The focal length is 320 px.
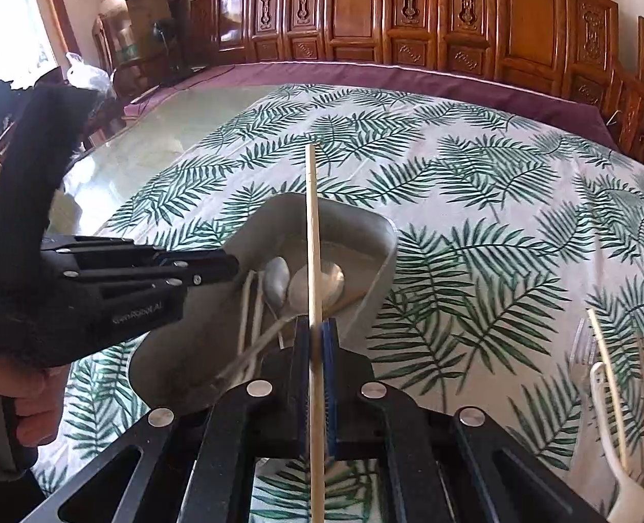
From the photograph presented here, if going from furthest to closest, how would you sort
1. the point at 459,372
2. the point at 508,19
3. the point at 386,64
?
the point at 386,64 → the point at 508,19 → the point at 459,372

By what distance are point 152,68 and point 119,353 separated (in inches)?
67.94

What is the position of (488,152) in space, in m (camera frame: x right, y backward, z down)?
(0.231, -0.374, -0.148)

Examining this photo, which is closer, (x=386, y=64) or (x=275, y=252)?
(x=275, y=252)

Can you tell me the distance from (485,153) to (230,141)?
0.396 meters

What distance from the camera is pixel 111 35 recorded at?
1.129 metres

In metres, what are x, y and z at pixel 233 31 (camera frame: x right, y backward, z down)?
(-0.460, -1.283, -1.205)

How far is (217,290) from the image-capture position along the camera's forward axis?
243 mm

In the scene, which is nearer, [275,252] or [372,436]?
[372,436]

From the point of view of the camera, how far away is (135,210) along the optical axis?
0.395m

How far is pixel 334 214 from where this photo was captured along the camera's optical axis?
0.264 metres

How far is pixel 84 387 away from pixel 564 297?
0.455 meters

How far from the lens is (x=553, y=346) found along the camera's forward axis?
0.648 ft

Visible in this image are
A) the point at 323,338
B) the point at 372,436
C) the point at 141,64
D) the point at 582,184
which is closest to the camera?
the point at 372,436

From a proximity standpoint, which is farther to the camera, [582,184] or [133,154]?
[133,154]

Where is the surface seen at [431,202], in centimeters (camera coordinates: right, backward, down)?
(11.9, -32.1, -6.3)

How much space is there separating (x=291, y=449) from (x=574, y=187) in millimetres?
444

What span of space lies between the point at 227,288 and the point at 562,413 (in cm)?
28.9

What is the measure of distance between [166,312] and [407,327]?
0.175 metres

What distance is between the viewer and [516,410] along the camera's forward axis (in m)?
0.175

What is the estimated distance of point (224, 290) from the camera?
25.1 centimetres

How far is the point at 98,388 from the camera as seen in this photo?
21.9 cm

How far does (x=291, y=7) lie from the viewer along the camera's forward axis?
1074mm
